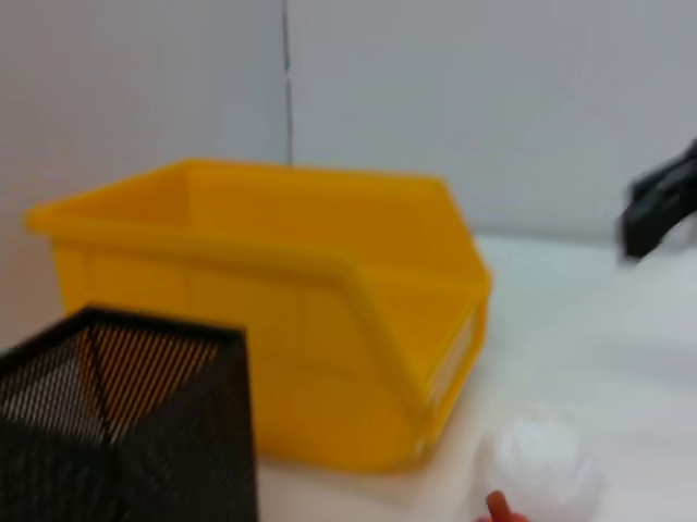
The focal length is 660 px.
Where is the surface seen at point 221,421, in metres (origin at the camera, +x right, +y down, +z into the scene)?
(-0.041, 0.054, 0.227)

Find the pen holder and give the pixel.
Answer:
[121,425]

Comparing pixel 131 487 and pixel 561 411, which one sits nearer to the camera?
pixel 131 487

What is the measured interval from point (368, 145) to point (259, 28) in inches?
6.27

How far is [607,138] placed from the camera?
62.2cm

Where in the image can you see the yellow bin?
(328,327)

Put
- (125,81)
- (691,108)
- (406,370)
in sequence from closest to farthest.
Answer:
(406,370) < (125,81) < (691,108)

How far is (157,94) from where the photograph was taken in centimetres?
52.4

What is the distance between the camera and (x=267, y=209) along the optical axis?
43.8cm

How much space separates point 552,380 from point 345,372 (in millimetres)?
172

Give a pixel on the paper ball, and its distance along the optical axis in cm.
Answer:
[539,469], 28.7 cm

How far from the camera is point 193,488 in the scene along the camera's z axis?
216mm

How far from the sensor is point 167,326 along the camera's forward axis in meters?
0.25

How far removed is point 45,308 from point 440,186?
0.27m

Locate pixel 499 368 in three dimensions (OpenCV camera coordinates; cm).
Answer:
(10.2, 6.8, 43.0)

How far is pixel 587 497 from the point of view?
290mm

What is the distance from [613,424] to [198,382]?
25.8cm

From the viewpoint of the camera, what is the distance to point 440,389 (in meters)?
0.32

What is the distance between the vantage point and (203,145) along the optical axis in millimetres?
590

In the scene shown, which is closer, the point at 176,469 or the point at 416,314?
the point at 176,469
